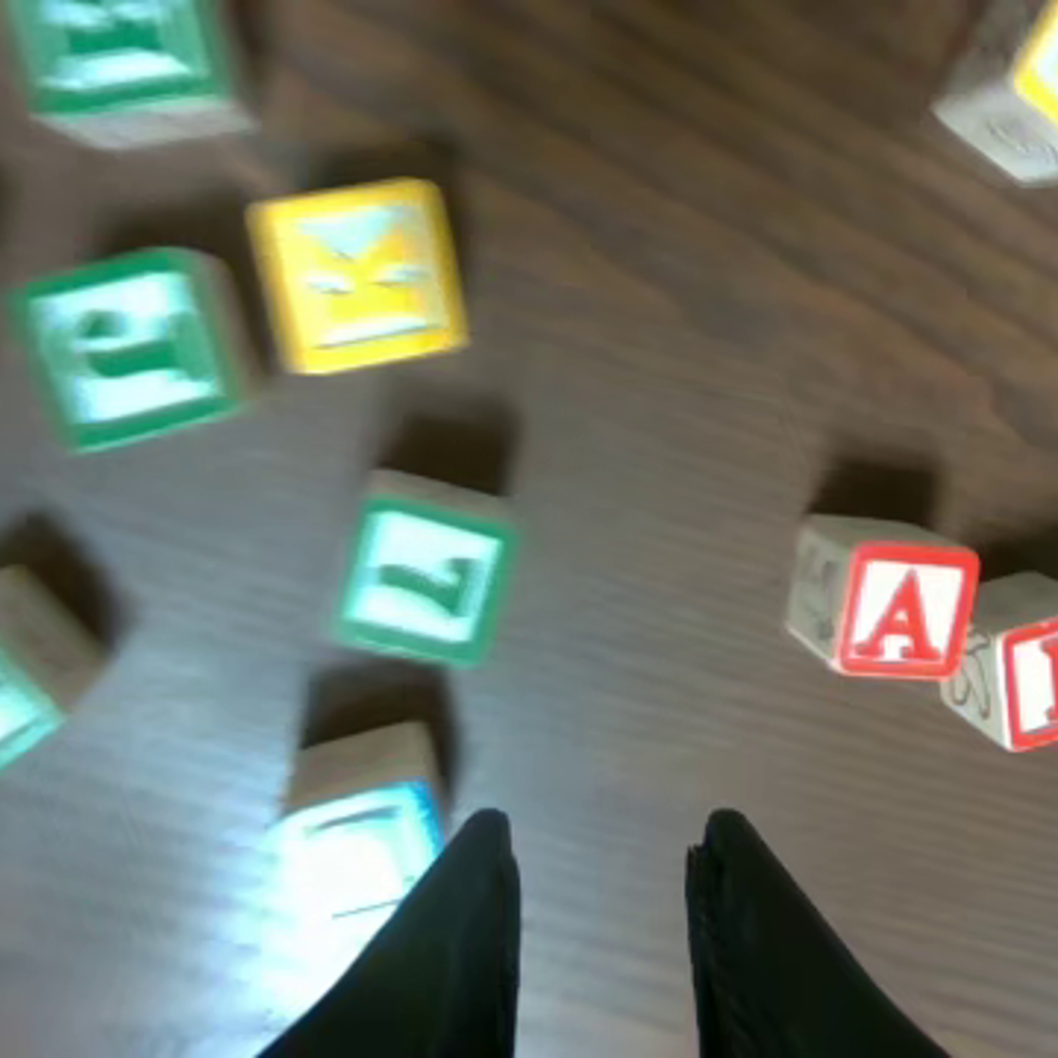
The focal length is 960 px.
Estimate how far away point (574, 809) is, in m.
0.233
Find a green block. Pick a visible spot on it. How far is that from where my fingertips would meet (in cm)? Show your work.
Where the fingertips would meet: pixel (588, 868), depth ≈ 9.5 cm
Green block: pixel (130, 333), depth ≈ 16.5 cm
Forward = object depth - fingertip depth = 16.5 - 9.5 = 7.0 cm
Right of the fingertips ≈ -8.0 cm
Down from the fingertips ≈ -6.8 cm
Distance = sqrt(forward^2 + right^2 + down^2) = sqrt(7.0^2 + (-8.0)^2 + (-6.8)^2) = 12.6 cm
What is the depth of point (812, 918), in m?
0.071
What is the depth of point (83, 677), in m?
0.193
